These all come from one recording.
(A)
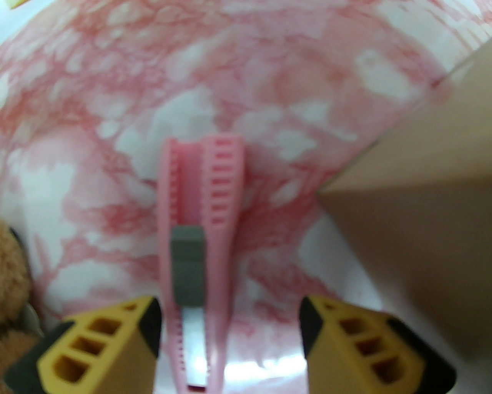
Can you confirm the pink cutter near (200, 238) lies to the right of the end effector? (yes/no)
no
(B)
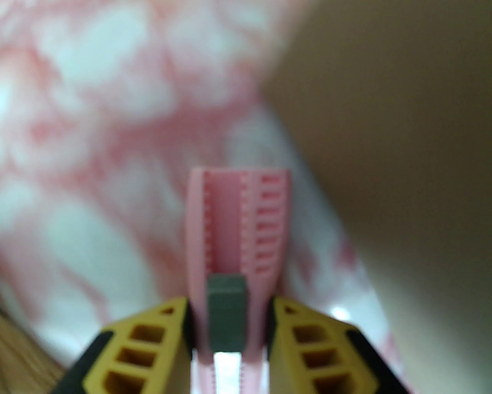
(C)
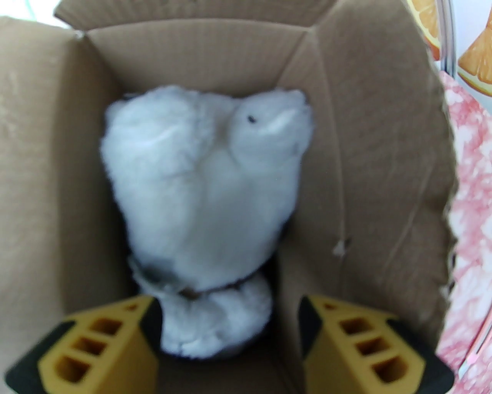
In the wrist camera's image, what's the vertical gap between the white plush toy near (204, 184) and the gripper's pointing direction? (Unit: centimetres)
In the end effector's frame, the white plush toy near (204, 184)'s up/down displacement from the approach line is 2.9 cm up.
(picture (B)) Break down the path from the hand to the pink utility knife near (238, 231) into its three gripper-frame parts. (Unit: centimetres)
For the jaws to reach the pink utility knife near (238, 231), they need to travel 0.0 cm right, 3.5 cm up and 0.7 cm forward.
